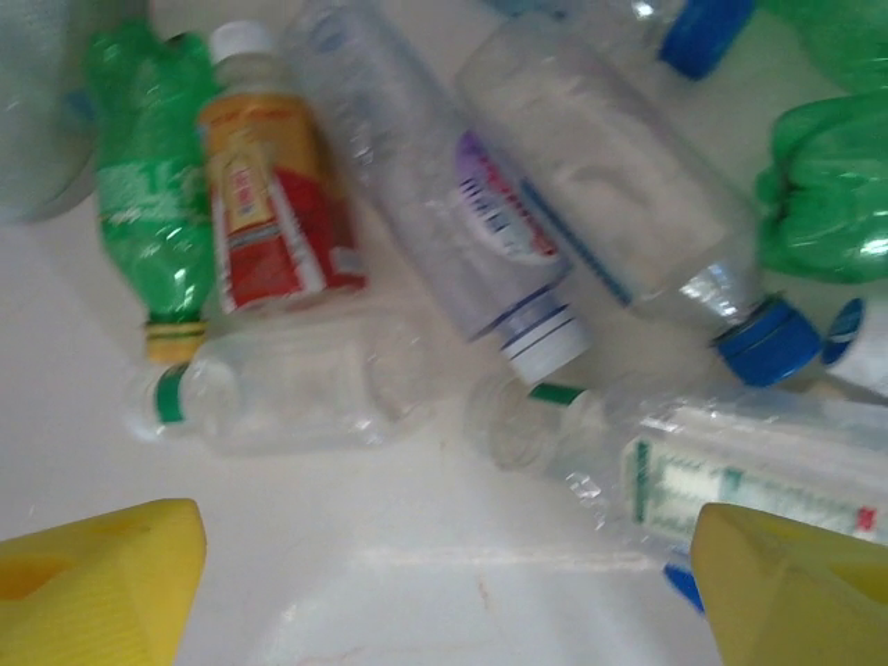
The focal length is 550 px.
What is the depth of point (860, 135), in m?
0.165
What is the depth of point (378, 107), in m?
0.221
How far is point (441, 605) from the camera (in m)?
0.273
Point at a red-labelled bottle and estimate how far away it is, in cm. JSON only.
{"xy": [269, 208], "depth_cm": 22.6}
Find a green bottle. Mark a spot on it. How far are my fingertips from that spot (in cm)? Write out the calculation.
Where the fingertips would meet: pixel (449, 528), depth: about 9.4 cm
Green bottle: pixel (146, 208), depth: about 24.8 cm
Forward = object depth - fingertip depth = 24.8 - 9.4 = 15.4 cm
Right of the fingertips: about -13.6 cm
Down from the fingertips: about -9.1 cm
Total distance = sqrt(forward^2 + right^2 + down^2) = sqrt(15.4^2 + (-13.6)^2 + (-9.1)^2) = 22.5 cm
